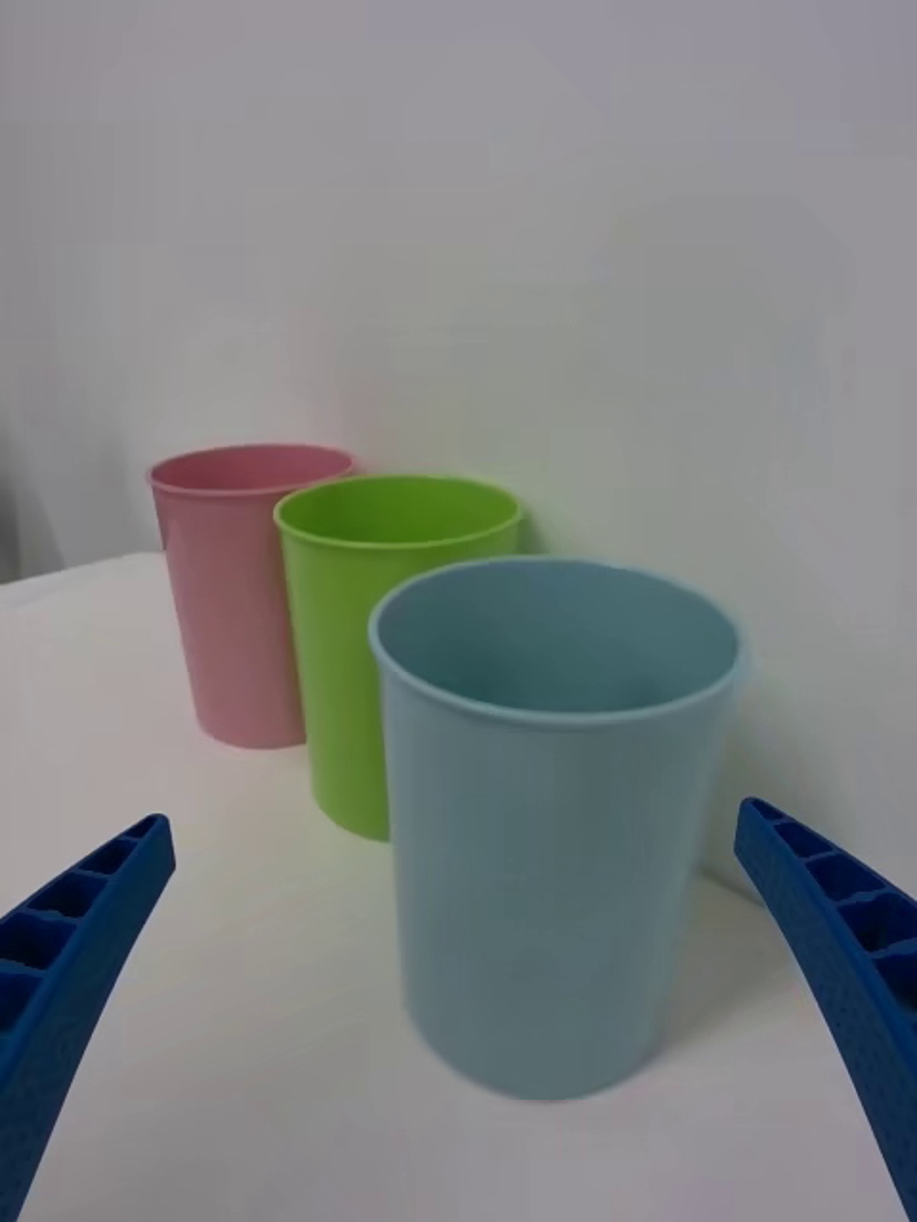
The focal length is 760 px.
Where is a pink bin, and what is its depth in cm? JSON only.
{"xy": [220, 541], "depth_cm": 54.4}
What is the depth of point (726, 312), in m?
0.388
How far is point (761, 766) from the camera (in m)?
0.453
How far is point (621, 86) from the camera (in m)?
0.392
